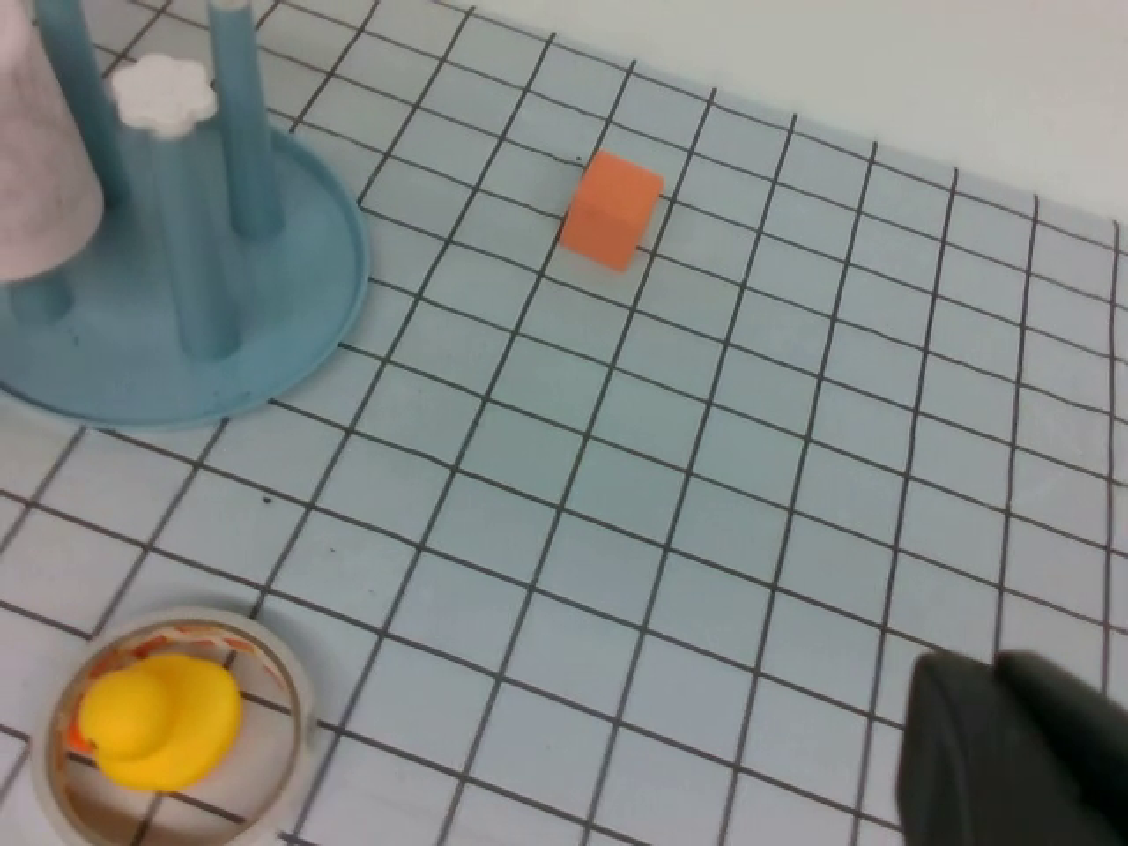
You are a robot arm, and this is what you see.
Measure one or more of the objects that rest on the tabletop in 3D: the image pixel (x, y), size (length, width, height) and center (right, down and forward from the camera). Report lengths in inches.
- orange block: [608, 215], [1.5, 1.5, 1.4], [0.9, -3.9, 20.5] in

